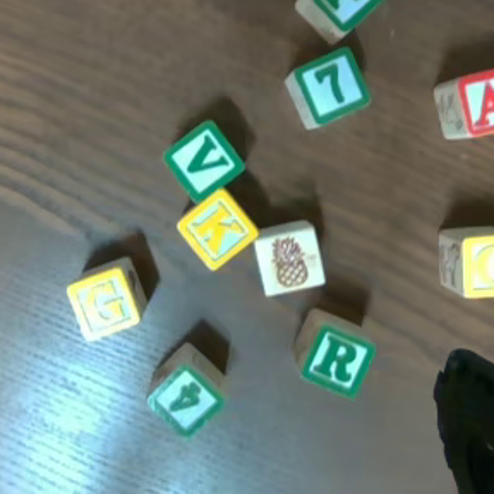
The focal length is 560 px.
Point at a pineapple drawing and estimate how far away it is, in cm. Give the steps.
Pixel: (290, 270)
Edges: (283, 239), (295, 286)
Size in the image = √((295 − 283)² + (286 − 239)²) = 49 px
Physical size ≈ 2.4 cm
Depth = focal length × physical size ÷ size in the image = 560 × 2.4 ÷ 49 = 27.4 cm
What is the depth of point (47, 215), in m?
0.307
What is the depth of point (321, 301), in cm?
30.5
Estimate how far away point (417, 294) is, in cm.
30.3
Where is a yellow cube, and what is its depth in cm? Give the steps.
Pixel: (218, 230)
Edges: (198, 204), (236, 252)
Size in the image = √((236 − 198)² + (252 − 204)²) = 61 px
Physical size ≈ 3.0 cm
Depth = focal length × physical size ÷ size in the image = 560 × 3.0 ÷ 61 = 27.5 cm
